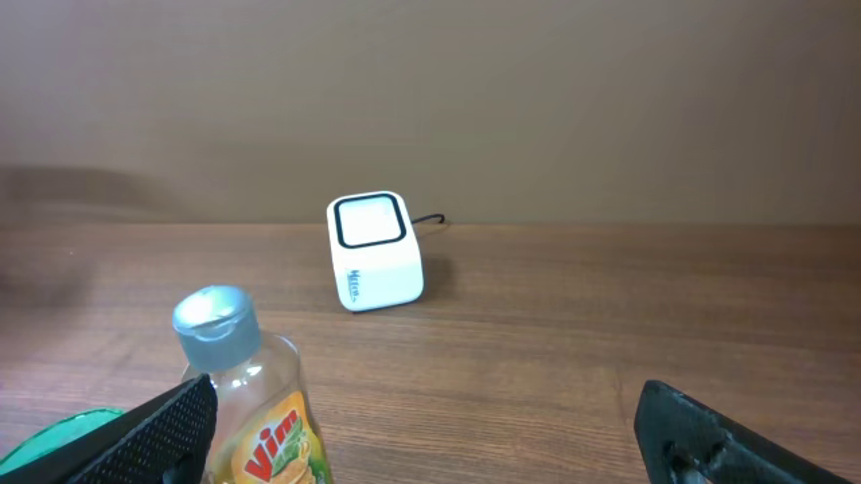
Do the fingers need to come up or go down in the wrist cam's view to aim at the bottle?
Down
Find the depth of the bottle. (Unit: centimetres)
19.1 cm
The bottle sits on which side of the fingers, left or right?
Left
